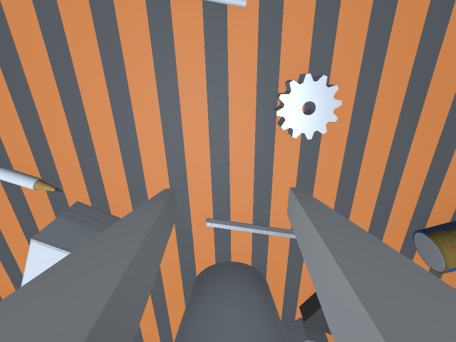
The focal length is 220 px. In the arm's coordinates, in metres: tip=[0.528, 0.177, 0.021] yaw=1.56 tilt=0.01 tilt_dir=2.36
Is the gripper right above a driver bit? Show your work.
Driver bit: at (250, 228)
Going straight down, the gripper lands at: (231, 188)
Gap right in the image: about 0.012 m
Gap up in the image: about -0.026 m
Image right, in the arm's axes = (cos(yaw), sin(yaw)) = (cos(1.56), sin(1.56)) = (0.011, 1.000)
Image up, in the arm's axes = (-sin(yaw), cos(yaw)) = (-1.000, 0.011)
Move = gap right * image right + gap up * image up = 0.012 * (0.011, 1.000) + (-0.026) * (-1.000, 0.011) = (0.026, 0.012) m
New position = tip + move = (0.528, 0.177) + (0.026, 0.012) = (0.554, 0.189) m
Length of the move = sqrt(0.026^2 + 0.012^2) = 0.029 m
Lined up (within 0.02 m)? 0.029 >= 0.02, so no
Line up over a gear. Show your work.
Gear: at (315, 108)
Going straight down, the gripper lands at: (231, 188)
Gap right in the image: about 0.041 m
Gap up in the image: about 0.047 m
Image right, in the arm's axes = (cos(yaw), sin(yaw)) = (cos(1.56), sin(1.56)) = (0.011, 1.000)
Image up, in the arm's axes = (-sin(yaw), cos(yaw)) = (-1.000, 0.011)
Move = gap right * image right + gap up * image up = 0.041 * (0.011, 1.000) + 0.047 * (-1.000, 0.011) = (-0.047, 0.042) m
New position = tip + move = (0.528, 0.177) + (-0.047, 0.042) = (0.481, 0.219) m
Length of the move = sqrt((-0.047)^2 + 0.042^2) = 0.063 m
Lined up before moving (within 0.02 m)? 0.063 >= 0.02, so no
